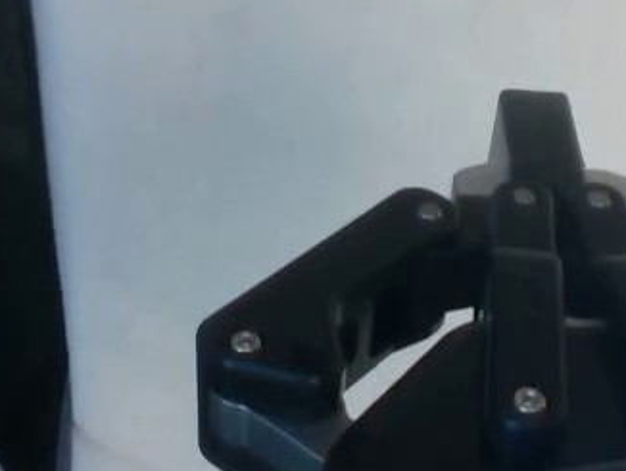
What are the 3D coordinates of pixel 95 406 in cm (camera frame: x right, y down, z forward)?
(-10.4, 8.2, 56.1)

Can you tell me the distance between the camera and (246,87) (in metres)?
0.431

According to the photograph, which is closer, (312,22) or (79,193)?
(312,22)

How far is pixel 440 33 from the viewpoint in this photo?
1.316 feet

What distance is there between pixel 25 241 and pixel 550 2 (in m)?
1.276

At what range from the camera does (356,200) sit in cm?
45.2

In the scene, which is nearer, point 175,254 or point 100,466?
point 175,254

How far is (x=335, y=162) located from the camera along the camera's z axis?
443 millimetres

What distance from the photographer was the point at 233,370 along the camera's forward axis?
0.162m

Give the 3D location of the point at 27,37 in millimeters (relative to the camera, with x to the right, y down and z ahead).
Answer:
(-327, -226, 1394)

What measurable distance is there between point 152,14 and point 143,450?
0.786 ft

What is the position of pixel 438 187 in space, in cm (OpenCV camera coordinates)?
(4.7, -1.8, 43.9)

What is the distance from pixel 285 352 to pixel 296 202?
0.299m

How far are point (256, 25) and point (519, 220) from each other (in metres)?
0.253

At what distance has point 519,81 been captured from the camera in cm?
40.5

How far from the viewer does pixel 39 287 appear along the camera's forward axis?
1579mm

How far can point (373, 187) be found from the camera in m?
0.447

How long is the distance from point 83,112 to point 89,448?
19.9 cm

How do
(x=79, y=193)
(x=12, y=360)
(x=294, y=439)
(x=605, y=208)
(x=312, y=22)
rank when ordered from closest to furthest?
(x=294, y=439)
(x=605, y=208)
(x=312, y=22)
(x=79, y=193)
(x=12, y=360)

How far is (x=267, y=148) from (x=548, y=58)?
0.112 meters

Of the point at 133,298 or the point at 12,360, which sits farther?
the point at 12,360

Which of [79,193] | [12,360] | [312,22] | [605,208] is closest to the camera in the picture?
[605,208]

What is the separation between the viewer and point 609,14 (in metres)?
0.383
